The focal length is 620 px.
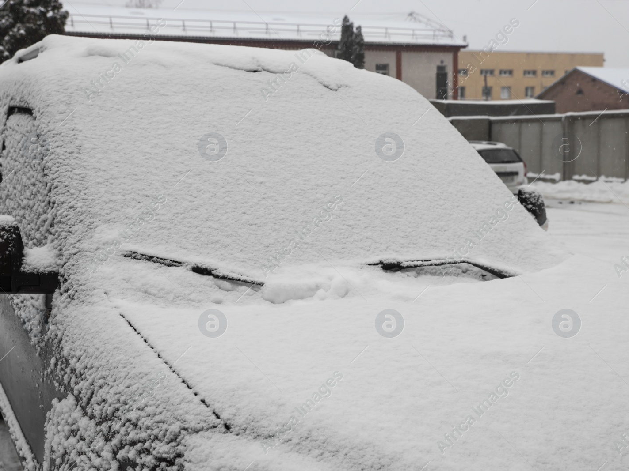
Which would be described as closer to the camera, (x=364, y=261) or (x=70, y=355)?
(x=70, y=355)

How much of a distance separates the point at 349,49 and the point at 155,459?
118 feet

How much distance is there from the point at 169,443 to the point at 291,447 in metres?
0.25

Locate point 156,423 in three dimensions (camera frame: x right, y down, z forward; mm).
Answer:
(-326, 390, 1266)

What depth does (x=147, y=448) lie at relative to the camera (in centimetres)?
124

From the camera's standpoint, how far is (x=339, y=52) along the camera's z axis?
36.1 m

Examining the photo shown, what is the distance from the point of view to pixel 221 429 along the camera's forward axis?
1225 mm

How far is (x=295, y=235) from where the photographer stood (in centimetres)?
204

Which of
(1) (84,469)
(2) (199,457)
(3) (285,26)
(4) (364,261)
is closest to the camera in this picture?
(2) (199,457)

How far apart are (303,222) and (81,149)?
2.49 feet

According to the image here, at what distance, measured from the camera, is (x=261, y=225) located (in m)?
2.03

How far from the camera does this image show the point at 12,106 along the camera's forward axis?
242cm

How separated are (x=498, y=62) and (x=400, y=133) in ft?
213

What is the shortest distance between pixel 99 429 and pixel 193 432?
0.30 meters

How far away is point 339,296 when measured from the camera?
1.88m

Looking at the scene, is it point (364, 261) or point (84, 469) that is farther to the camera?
point (364, 261)

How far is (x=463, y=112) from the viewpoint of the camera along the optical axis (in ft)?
96.2

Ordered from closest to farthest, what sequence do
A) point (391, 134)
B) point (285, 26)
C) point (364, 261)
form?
point (364, 261), point (391, 134), point (285, 26)

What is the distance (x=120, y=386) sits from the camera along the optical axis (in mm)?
1388

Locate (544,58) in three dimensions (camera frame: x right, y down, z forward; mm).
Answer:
(23294, -18018, 62948)

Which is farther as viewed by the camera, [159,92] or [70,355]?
[159,92]

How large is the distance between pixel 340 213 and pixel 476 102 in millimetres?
29842

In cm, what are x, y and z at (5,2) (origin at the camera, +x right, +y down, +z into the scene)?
(-759, -574, 1498)
